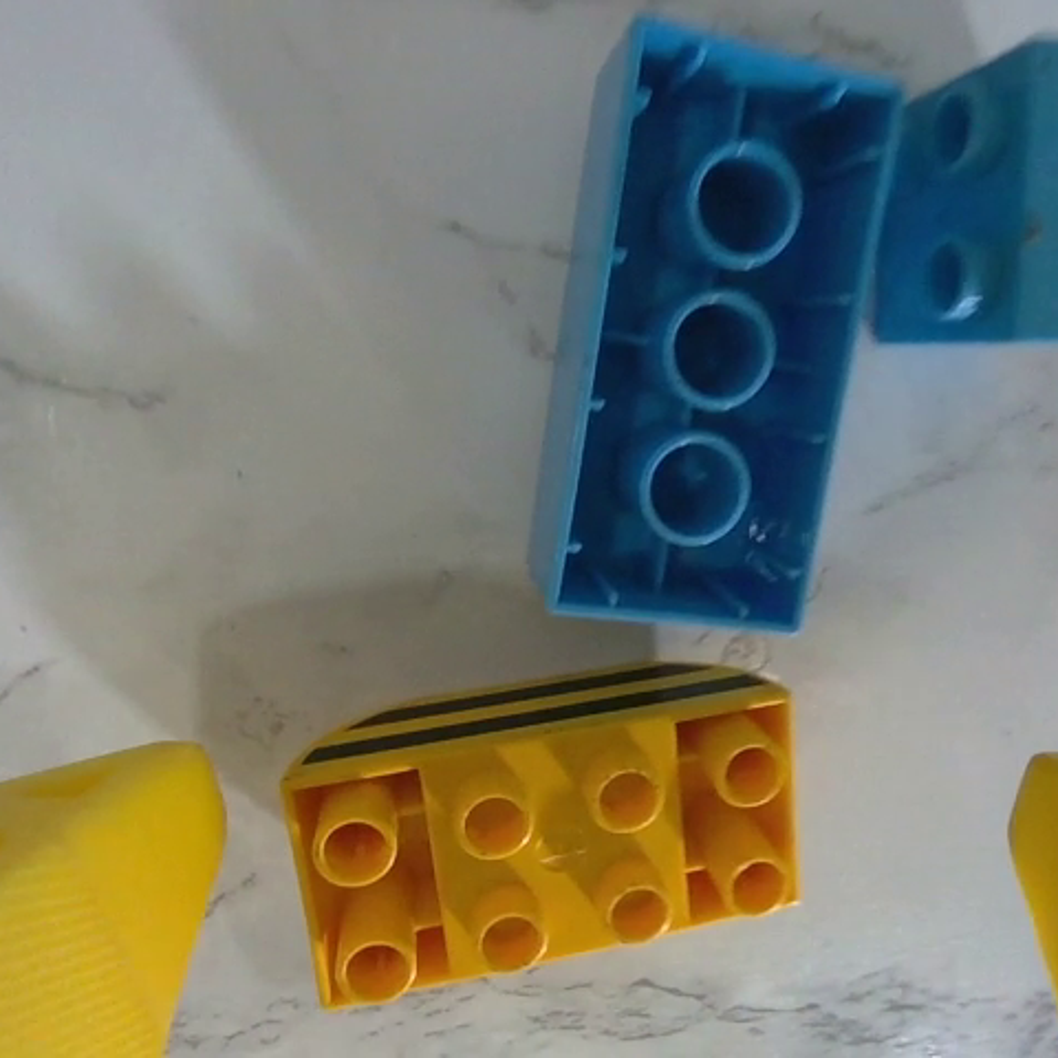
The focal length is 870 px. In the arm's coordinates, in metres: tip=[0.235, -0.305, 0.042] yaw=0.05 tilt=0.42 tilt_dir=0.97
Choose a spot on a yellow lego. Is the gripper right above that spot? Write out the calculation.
Yellow lego: at (505, 827)
Going straight down, the gripper lands at: (591, 746)
Gap right in the image ≈ -0.010 m
Gap up in the image ≈ -0.007 m
Image right, in the arm's axes = (cos(yaw), sin(yaw)) = (cos(0.05), sin(0.05)) = (0.999, 0.050)
Image up, in the arm's axes = (-sin(yaw), cos(yaw)) = (-0.050, 0.999)
Move = gap right · image right + gap up · image up = -0.010 · (0.999, 0.050) + (-0.007) · (-0.050, 0.999) = (-0.010, -0.007) m
Target = tip + move = (0.235, -0.305) + (-0.010, -0.007) = (0.225, -0.312) m
Length of the move = √((-0.010)² + (-0.007)²) = 0.012 m
Lined up (within 0.02 m)? 0.012 < 0.02, so yes
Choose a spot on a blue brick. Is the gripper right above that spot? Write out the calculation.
Blue brick: at (735, 175)
Going straight down, the gripper lands at: (591, 746)
Gap right in the image ≈ 0.016 m
Gap up in the image ≈ 0.067 m
Image right, in the arm's axes = (cos(yaw), sin(yaw)) = (cos(0.05), sin(0.05)) = (0.999, 0.050)
Image up, in the arm's axes = (-sin(yaw), cos(yaw)) = (-0.050, 0.999)
Move = gap right · image right + gap up · image up = 0.016 · (0.999, 0.050) + 0.067 · (-0.050, 0.999) = (0.013, 0.068) m
Target = tip + move = (0.235, -0.305) + (0.013, 0.068) = (0.248, -0.237) m
Length of the move = √(0.013² + 0.068²) = 0.069 m
Lined up (within 0.02 m)? 0.069 ≥ 0.02, so no
